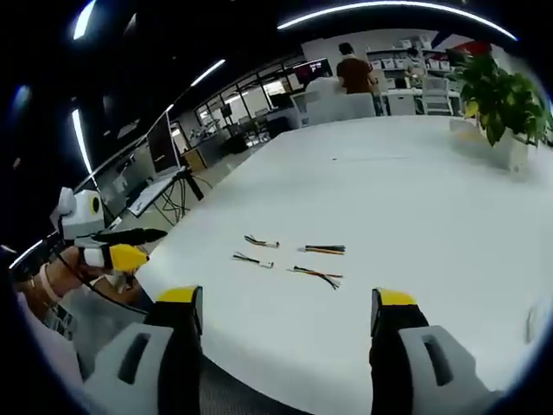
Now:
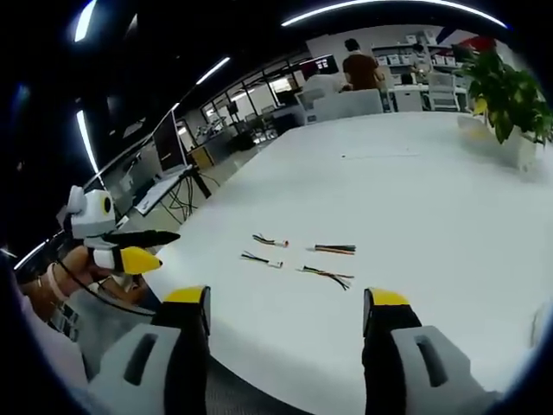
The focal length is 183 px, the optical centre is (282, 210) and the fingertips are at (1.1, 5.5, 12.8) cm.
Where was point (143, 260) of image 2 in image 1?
[131, 257]
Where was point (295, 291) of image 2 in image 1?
[285, 291]
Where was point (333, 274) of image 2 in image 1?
[323, 274]
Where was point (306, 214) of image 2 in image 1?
[297, 216]
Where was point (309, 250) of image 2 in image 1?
[300, 251]
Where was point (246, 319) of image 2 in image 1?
[237, 319]
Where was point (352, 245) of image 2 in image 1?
[341, 245]
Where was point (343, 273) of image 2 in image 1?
[332, 273]
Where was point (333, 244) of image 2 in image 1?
[324, 244]
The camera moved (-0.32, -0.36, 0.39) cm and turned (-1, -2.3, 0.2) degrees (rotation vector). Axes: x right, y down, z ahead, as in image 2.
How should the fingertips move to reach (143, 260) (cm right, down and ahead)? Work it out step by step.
In image 1: (131, 257)
Lens distortion: too large to triangulate
Estimated depth ≈ 14.4 cm
Right of the camera ≈ -14.5 cm
Down from the camera ≈ 5.3 cm
Offset = (right, down, depth) - fingertips = (-14.5, 5.3, 14.4) - (1.1, 5.5, 12.8) = (-15.6, -0.2, 1.6) cm
If I closed now, would that point be between the fingertips? no
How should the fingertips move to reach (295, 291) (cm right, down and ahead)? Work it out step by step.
In image 1: (285, 291)
Lens distortion: small
Without the rotation = (285, 291) rotated by (1, 2.3, -0.2) degrees = (293, 287)
Disparity in y = 287 - 291 = -4 px, too small to triangulate
Estimated depth ≈ 24.7 cm
Right of the camera ≈ 1.8 cm
Down from the camera ≈ 11.9 cm
Offset = (right, down, depth) - fingertips = (1.8, 11.9, 24.7) - (1.1, 5.5, 12.8) = (0.7, 6.4, 11.9) cm
If I closed now, would that point be between the fingertips? no
